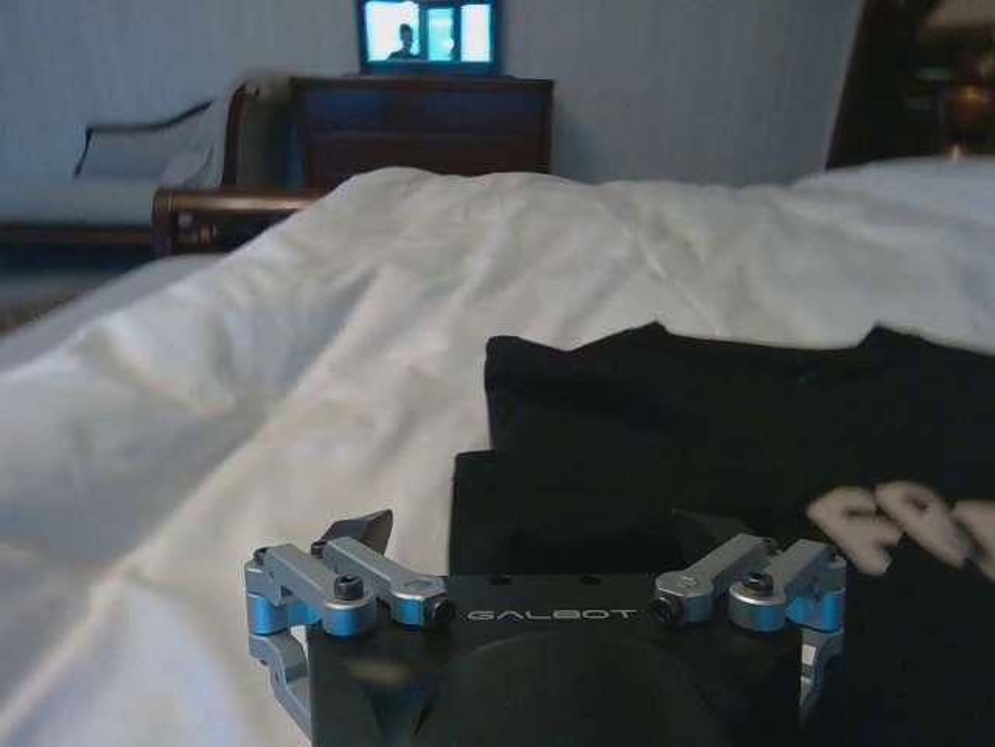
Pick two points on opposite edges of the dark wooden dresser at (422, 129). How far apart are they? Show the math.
Physical span ≈ 112.0 cm
Opposite edges: (299, 133), (549, 125)
Apparent span = √((549 − 299)² + (133 − 125)²) = 250 px
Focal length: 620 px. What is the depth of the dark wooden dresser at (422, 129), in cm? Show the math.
Depth = focal length × physical span / apparent span = 620 × 112.0 / 250 = 277.8 cm
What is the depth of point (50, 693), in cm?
19.0
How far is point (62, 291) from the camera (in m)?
2.607
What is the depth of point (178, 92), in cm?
308.2
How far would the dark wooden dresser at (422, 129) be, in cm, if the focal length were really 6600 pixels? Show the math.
Depth = focal length × physical span / apparent span = 6600 × 112.0 / 250 = 2956.8 cm
